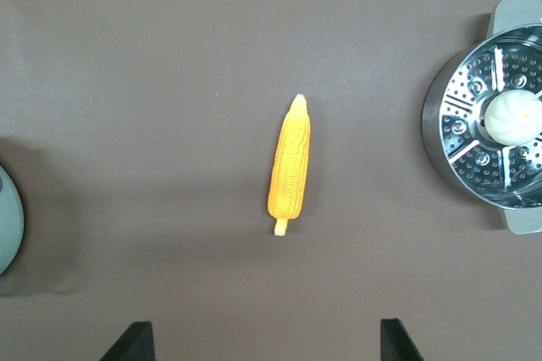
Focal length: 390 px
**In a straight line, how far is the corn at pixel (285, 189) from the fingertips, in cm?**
38.8 centimetres.

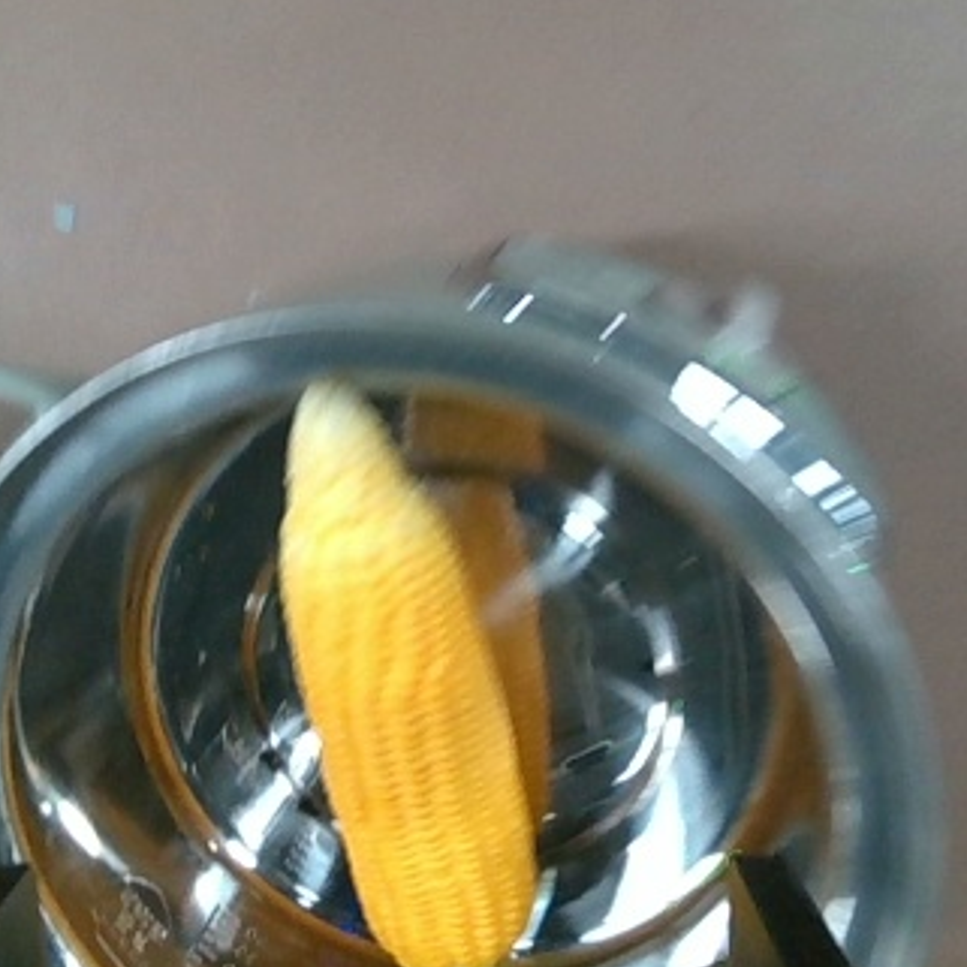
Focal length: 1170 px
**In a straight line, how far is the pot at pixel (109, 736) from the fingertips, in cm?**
18.1 centimetres.

